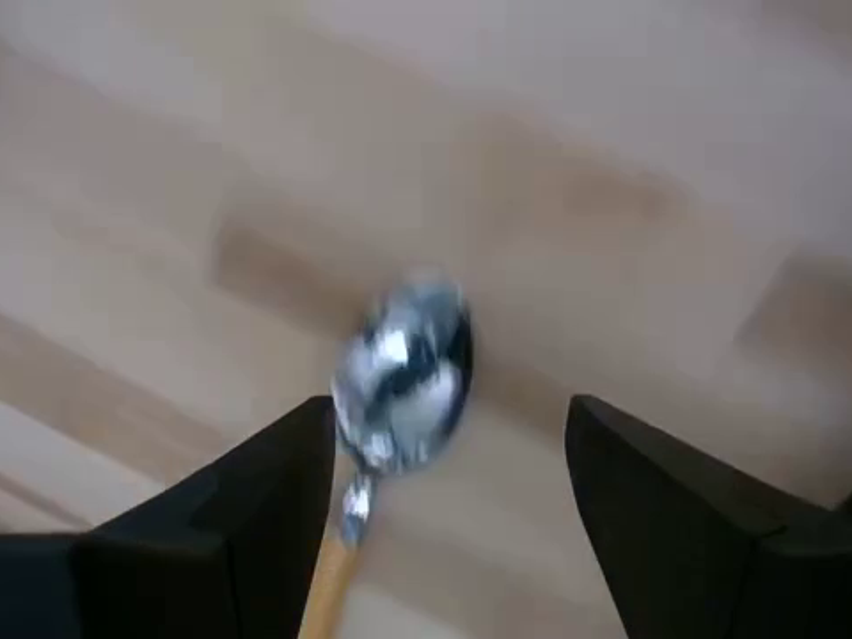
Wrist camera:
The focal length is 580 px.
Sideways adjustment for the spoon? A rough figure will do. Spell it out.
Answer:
Left by one centimetre
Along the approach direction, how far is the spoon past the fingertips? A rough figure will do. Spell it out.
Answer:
Seven centimetres
